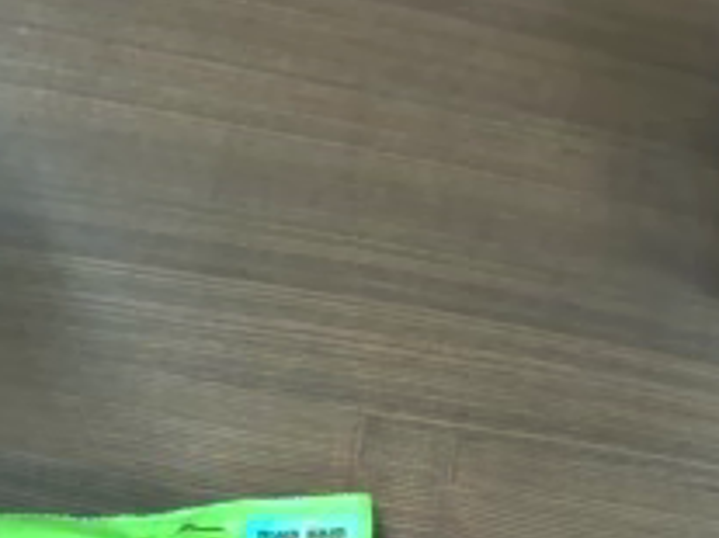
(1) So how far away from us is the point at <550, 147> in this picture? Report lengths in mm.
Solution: 488 mm
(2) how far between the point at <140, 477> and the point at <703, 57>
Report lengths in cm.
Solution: 32 cm
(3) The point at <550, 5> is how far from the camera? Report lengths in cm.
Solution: 52 cm
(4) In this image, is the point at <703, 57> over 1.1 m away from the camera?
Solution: no
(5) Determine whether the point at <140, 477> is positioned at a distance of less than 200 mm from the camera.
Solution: no
